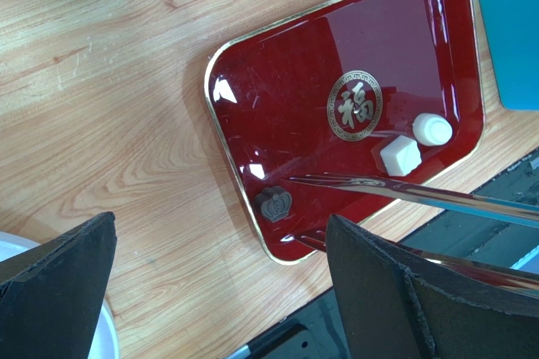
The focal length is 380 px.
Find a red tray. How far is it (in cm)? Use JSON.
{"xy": [299, 71], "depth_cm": 27.2}
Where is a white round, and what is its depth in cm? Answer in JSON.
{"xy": [431, 128], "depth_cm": 31.7}
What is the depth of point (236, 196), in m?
0.276
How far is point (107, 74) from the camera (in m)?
0.225
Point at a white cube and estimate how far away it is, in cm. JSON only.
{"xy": [400, 155], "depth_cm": 30.4}
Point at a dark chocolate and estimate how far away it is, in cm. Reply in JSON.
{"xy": [272, 202], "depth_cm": 26.8}
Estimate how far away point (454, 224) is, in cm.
37.6
